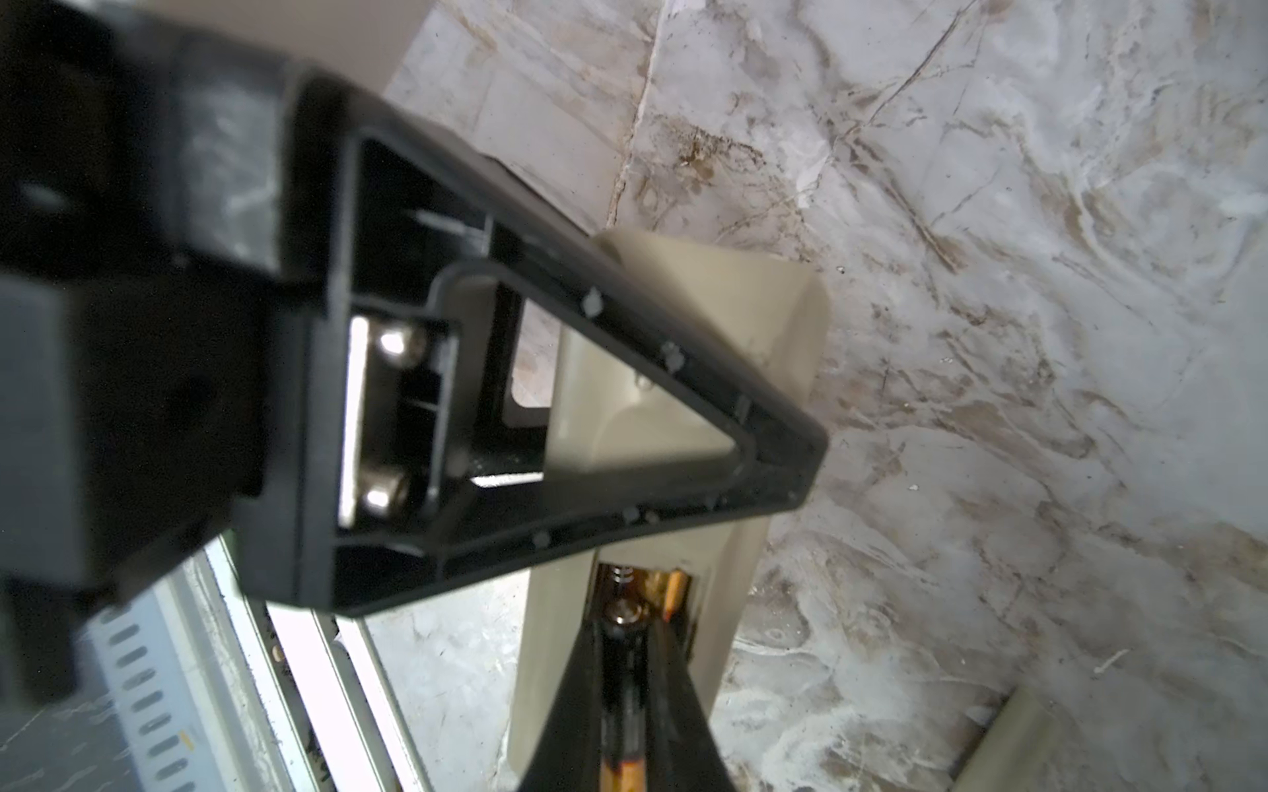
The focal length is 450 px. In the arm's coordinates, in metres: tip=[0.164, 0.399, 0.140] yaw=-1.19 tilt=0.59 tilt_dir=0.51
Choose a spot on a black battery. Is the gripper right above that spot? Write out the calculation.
Black battery: pixel (622, 701)
Where the gripper would land: (618, 645)
Gap right in the image ≈ 0.001 m
Gap up in the image ≈ -0.007 m
Image right, in the arm's axes = (cos(yaw), sin(yaw)) = (cos(-1.19), sin(-1.19)) = (0.372, -0.928)
Image up, in the arm's axes = (-sin(yaw), cos(yaw)) = (0.928, 0.372)
Move = gap right × image right + gap up × image up = 0.001 × (0.372, -0.928) + (-0.007) × (0.928, 0.372) = (-0.006, -0.004) m
Target = tip + move = (0.164, 0.399) + (-0.006, -0.004) = (0.158, 0.395) m
Length of the move = √((-0.006)² + (-0.004)²) = 0.007 m
Lined up (within 0.02 m)? 0.007 < 0.02, so yes
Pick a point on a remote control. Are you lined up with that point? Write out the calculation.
Remote control: pixel (747, 321)
Where the gripper would land: (618, 645)
Gap right in the image ≈ 0.024 m
Gap up in the image ≈ 0.058 m
Image right, in the arm's axes = (cos(yaw), sin(yaw)) = (cos(-1.19), sin(-1.19)) = (0.372, -0.928)
Image up, in the arm's axes = (-sin(yaw), cos(yaw)) = (0.928, 0.372)
Move = gap right × image right + gap up × image up = 0.024 × (0.372, -0.928) + 0.058 × (0.928, 0.372) = (0.063, -0.001) m
Target = tip + move = (0.164, 0.399) + (0.063, -0.001) = (0.227, 0.398) m
Length of the move = √(0.063² + (-0.001)²) = 0.063 m
Lined up (within 0.02 m)? 0.063 ≥ 0.02, so no
